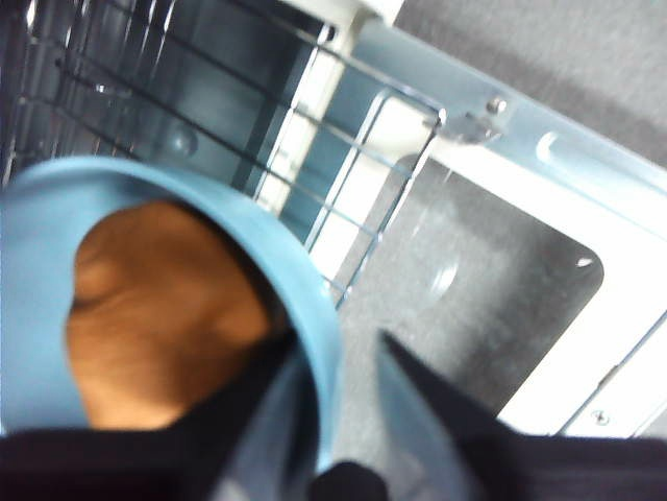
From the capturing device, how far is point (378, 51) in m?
0.191

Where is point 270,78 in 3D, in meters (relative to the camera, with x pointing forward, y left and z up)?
(0.209, 0.032, 0.075)

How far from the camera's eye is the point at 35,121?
0.250 metres

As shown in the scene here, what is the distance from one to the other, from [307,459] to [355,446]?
0.584 feet

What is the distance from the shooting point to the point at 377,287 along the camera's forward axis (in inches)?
9.76

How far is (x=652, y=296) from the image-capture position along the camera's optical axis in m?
0.198

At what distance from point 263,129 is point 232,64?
1.26 inches

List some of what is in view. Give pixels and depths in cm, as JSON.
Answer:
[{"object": "blue bowl", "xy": [314, 314], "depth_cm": 11.4}]

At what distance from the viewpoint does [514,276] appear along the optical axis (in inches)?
8.72

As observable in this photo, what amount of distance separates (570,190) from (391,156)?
76 mm

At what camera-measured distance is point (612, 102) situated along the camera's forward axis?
0.191 metres

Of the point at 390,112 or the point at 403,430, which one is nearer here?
the point at 403,430

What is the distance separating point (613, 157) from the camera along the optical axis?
0.188 meters

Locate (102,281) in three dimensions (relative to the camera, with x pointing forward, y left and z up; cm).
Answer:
(11.5, 5.8, -0.8)

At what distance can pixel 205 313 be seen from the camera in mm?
116

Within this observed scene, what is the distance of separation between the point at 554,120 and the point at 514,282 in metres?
0.074

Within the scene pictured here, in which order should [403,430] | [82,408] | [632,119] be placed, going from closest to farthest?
[403,430] < [82,408] < [632,119]

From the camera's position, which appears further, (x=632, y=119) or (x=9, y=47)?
(x=9, y=47)
